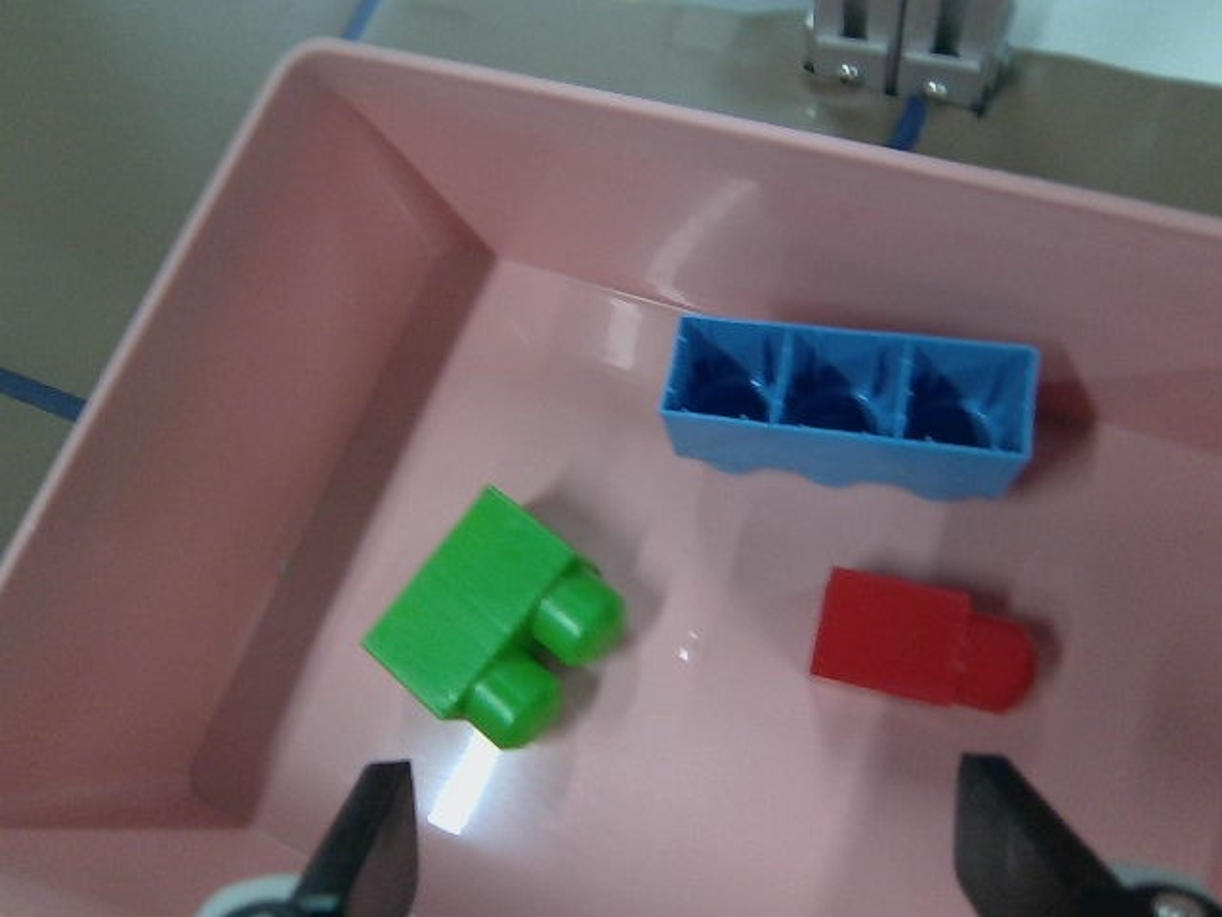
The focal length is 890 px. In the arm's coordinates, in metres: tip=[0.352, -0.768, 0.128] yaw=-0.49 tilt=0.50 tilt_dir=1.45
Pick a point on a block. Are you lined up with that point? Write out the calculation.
Block: at (503, 593)
Spot straight below the gripper: (735, 781)
Error right in the picture ≈ -0.063 m
Error up in the picture ≈ 0.054 m
Picture right, in the arm's axes = (cos(yaw), sin(yaw)) = (cos(-0.49), sin(-0.49)) = (0.882, -0.471)
Picture up, in the arm's axes = (-sin(yaw), cos(yaw)) = (0.471, 0.882)
Move = error right * picture right + error up * picture up = -0.063 * (0.882, -0.471) + 0.054 * (0.471, 0.882) = (-0.030, 0.077) m
Goal = tip + move = (0.352, -0.768) + (-0.030, 0.077) = (0.322, -0.691) m
Distance to move = sqrt((-0.030)^2 + 0.077^2) = 0.083 m
Lined up (within 0.02 m)? 0.083 >= 0.02, so no
